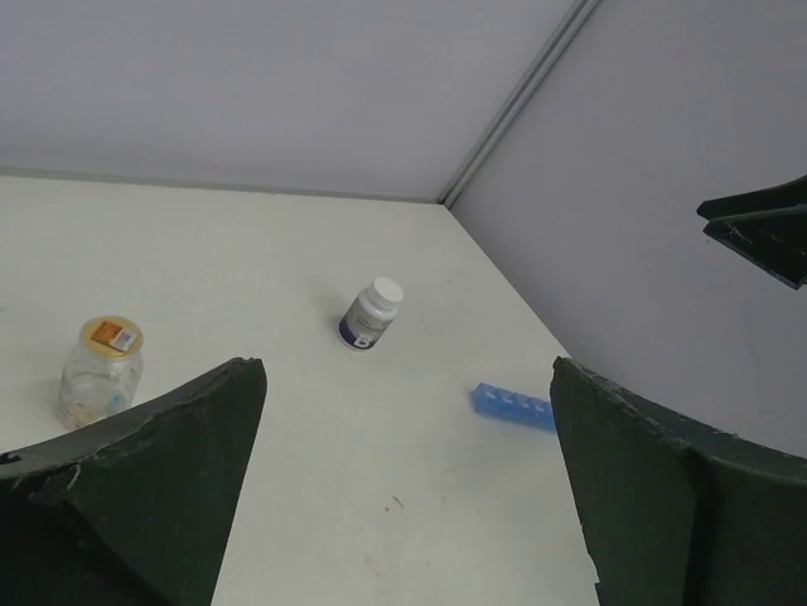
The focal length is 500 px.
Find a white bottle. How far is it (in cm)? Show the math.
Position in the image: (373, 309)
Opposite edges: (349, 346), (393, 281)
Apparent span = √((393 - 349)² + (346 - 281)²) = 78 px
Real span ≈ 9.3 cm
Depth = focal length × real span / apparent span = 500 × 9.3 / 78 = 59.6 cm
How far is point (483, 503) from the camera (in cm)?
53.7
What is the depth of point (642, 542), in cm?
9.0
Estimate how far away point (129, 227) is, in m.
0.542
